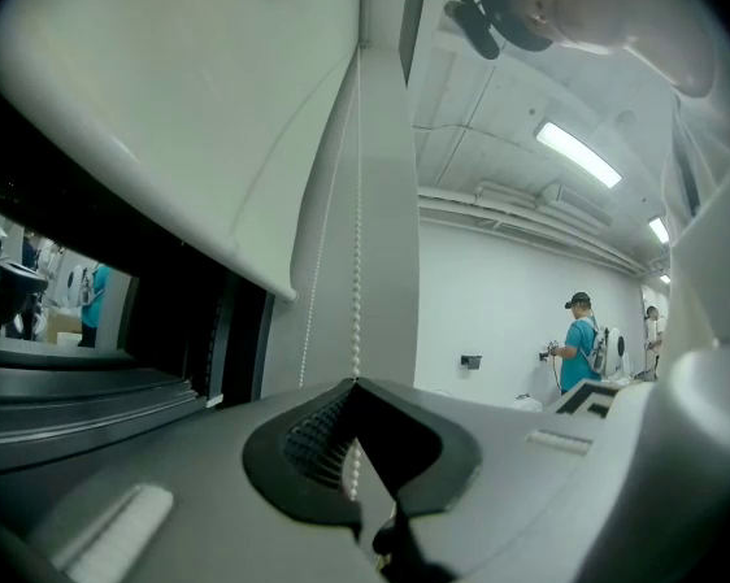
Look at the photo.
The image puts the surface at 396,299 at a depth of 30 cm.
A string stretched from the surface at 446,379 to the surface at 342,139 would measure 215 cm.
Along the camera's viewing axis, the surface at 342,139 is 38 cm out.
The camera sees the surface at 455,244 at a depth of 218 cm.
